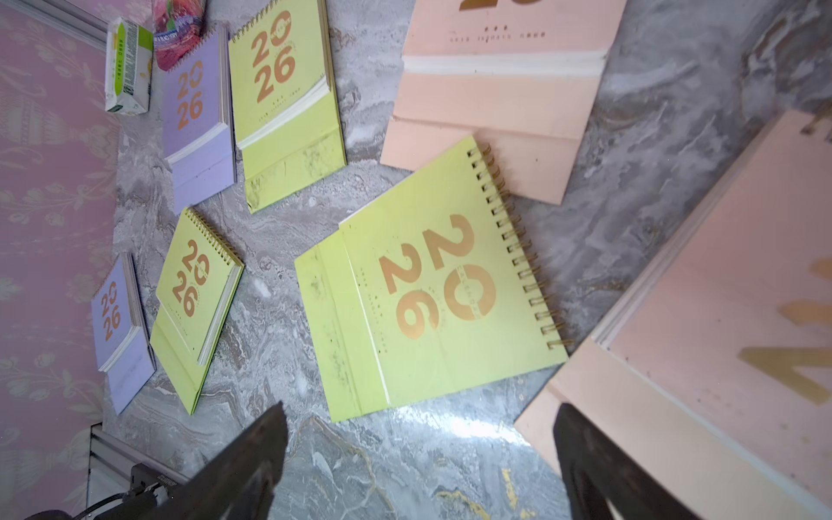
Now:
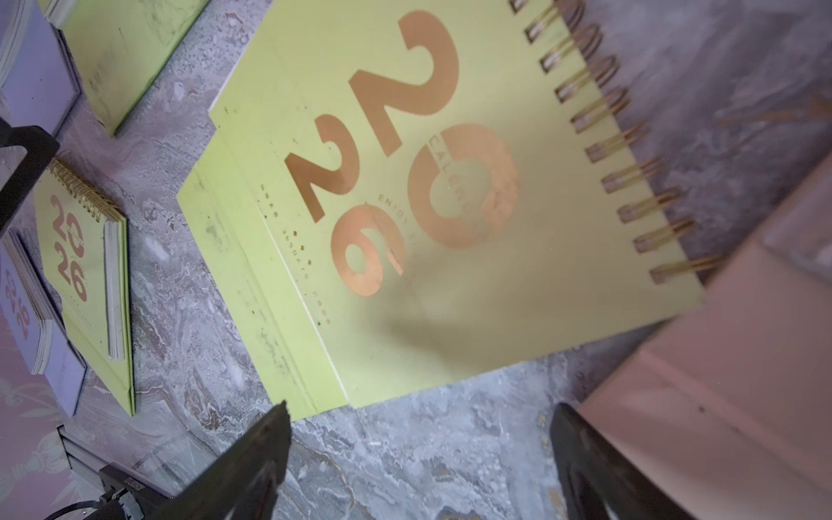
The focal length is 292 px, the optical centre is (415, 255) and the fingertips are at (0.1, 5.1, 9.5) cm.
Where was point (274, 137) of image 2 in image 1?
[376, 246]
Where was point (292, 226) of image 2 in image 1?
[375, 293]
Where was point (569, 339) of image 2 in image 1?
[511, 372]
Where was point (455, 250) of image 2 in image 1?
[464, 321]
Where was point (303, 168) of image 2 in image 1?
[389, 265]
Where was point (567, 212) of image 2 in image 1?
[515, 311]
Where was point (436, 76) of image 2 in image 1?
[464, 242]
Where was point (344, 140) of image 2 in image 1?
[415, 257]
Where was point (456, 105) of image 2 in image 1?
[471, 256]
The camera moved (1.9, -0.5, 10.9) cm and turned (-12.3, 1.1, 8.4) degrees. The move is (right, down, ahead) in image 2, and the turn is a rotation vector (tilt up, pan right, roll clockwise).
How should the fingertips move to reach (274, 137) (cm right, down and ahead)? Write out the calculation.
Same point in image 1: (376, 246)
Lens distortion: small
Corrected for the turn = (376, 246) rotated by (12.3, -1.1, -8.4) degrees = (363, 188)
Disparity in x = 363 − 274 = 89 px
Pixels from centre = 363 − 415 = -52 px
Depth = (focal length × move right − pixels from centre × move ahead) / disparity = (292 × 1.9 − (-52) × 10.9) / 89 = (554.8 − (-566.8)) / 89 = 1121.6 / 89 = 12.6 cm
Right of the camera ≈ -6.1 cm
Down from the camera ≈ -4.7 cm
Offset = (right, down, depth) − fingertips = (-6.1, -4.7, 12.6) − (0.1, 5.1, 9.5) = (-6.2, -9.8, 3.1) cm
Between the fingers? no
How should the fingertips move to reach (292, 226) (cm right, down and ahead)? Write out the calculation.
Same point in image 1: (375, 293)
Lens distortion: small
Corrected for the turn = (375, 293) rotated by (12.3, -1.1, -8.4) degrees = (371, 236)
Disparity in x = 371 − 292 = 79 px
Pixels from centre = 371 − 415 = -44 px
Depth = (focal length × move right − pixels from centre × move ahead) / disparity = (292 × 1.9 − (-44) × 10.9) / 79 = (554.8 − (-479.6)) / 79 = 1034.4 / 79 = 13.1 cm
Right of the camera = (x − centre x) × depth / focal length = (292 − 415) × 13.1 / 292 = -5.5 cm
Down from the camera = (y − centre y) × depth / focal length = (226 − 255) × 13.1 / 292 = -1.3 cm
Offset = (right, down, depth) − fingertips = (-5.5, -1.3, 13.1) − (0.1, 5.1, 9.5) = (-5.6, -6.4, 3.6) cm
Between the fingers? no
